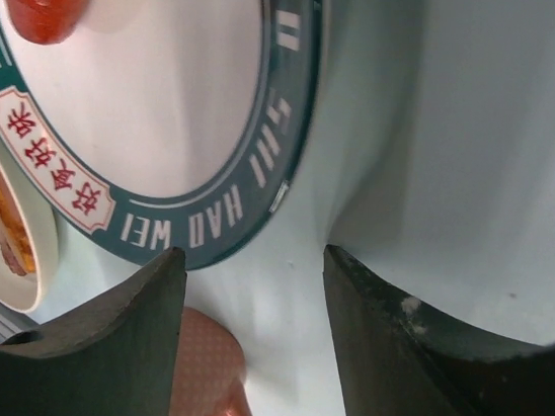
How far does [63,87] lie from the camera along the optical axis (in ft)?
0.635

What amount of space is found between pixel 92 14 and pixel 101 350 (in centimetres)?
14.3

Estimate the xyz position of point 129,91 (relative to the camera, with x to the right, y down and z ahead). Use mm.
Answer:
(-59, -46, 170)

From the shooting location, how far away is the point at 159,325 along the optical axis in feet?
0.339

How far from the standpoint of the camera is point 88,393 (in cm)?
6.1

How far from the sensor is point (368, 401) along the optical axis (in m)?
0.093

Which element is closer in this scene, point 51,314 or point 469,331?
point 469,331

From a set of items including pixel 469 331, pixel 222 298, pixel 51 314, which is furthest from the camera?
pixel 51 314

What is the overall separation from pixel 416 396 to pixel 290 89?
0.076 metres

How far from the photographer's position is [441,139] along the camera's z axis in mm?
114

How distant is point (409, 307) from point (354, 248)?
0.051m

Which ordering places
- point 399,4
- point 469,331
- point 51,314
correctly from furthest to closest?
point 51,314 > point 399,4 > point 469,331

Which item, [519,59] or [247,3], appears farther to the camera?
[247,3]

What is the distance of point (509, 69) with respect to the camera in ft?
0.324

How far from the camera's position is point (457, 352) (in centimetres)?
6.4

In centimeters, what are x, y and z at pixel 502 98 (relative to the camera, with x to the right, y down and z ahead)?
(5.2, -2.5, 10.2)

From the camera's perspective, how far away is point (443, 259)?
0.128 m

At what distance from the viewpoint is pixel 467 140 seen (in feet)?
0.361

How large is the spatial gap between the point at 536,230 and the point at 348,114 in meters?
0.056

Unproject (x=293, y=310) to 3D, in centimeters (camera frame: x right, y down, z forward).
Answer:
(0.6, 4.1, 17.5)

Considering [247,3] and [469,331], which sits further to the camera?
[247,3]

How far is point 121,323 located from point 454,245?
91 millimetres

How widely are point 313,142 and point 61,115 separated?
0.133 metres
